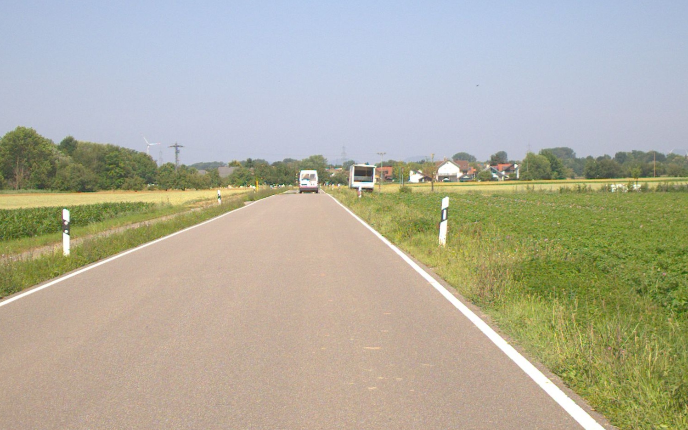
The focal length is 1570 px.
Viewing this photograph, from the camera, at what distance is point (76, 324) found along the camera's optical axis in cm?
1620

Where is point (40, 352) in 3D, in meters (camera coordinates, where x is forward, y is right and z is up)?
(13.88, -2.68, -1.20)

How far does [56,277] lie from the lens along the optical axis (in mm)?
23916

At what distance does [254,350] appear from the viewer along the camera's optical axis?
43.5 ft

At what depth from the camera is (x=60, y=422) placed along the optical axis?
384 inches

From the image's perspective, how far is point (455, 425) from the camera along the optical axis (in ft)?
31.4

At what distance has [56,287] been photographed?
22.1 m

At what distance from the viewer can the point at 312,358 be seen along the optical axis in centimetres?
1285

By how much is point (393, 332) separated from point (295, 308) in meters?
2.64

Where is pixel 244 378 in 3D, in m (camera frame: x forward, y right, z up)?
(11.52, -0.73, -1.19)

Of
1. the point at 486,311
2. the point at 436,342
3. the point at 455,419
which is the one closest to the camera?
the point at 455,419

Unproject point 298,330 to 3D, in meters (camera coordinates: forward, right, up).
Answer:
(14.79, -0.43, -1.07)

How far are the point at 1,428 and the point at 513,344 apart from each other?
556 cm

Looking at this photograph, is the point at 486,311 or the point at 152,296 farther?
the point at 152,296

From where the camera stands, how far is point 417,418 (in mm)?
9710

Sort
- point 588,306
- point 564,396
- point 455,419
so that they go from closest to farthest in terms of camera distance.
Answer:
point 455,419
point 564,396
point 588,306

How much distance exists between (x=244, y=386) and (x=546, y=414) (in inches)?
88.1

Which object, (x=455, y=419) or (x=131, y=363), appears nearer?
(x=455, y=419)

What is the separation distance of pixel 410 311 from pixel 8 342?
14.6 feet

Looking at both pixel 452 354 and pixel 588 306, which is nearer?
pixel 452 354

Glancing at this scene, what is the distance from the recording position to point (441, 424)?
9.62 meters

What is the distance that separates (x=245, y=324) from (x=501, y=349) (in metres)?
3.09

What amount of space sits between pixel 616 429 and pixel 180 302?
976 cm
